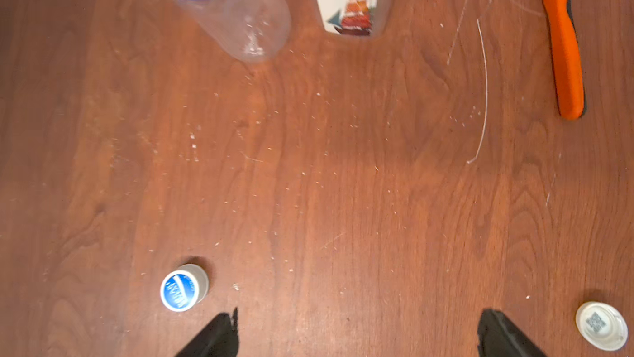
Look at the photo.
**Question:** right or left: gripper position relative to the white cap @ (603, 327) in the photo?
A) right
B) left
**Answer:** B)

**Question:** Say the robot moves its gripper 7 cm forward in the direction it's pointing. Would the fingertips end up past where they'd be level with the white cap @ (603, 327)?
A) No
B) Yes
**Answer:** A)

